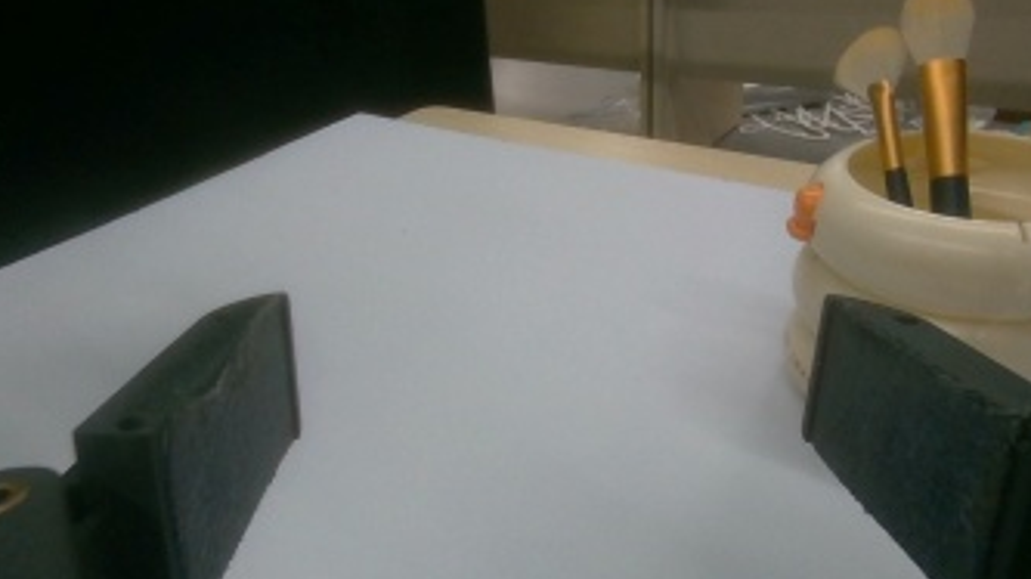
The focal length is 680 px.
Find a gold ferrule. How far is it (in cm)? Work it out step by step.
Location: (942, 72)
Opposite edges: (942, 60), (945, 174)
Apparent span = sqrt((945 - 942)^2 + (174 - 60)^2) = 114 px
Real span: about 4.5 cm
Distance = focal length * real span / apparent span = 680 * 4.5 / 114 = 26.8 cm
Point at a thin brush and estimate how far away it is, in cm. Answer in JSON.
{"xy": [874, 57], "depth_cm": 26.7}
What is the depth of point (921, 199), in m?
0.281
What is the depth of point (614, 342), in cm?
34.0
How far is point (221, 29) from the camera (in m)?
1.270
